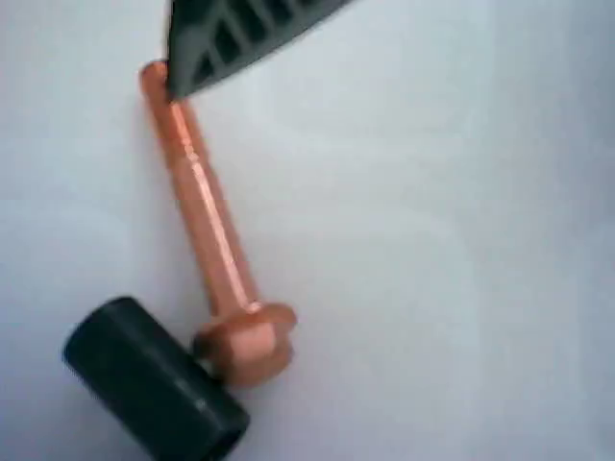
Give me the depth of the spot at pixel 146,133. 20.1cm.
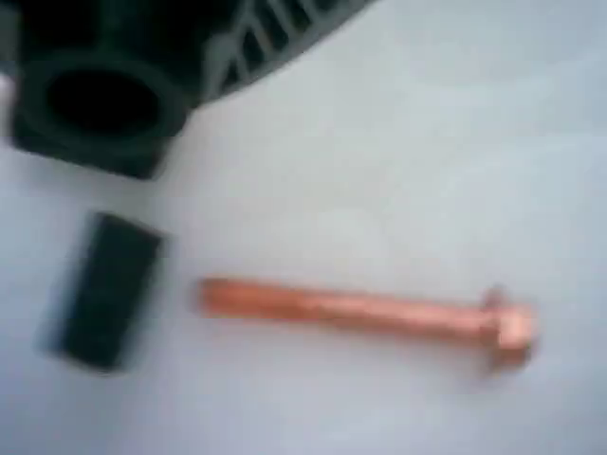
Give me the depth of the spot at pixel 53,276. 22.2cm.
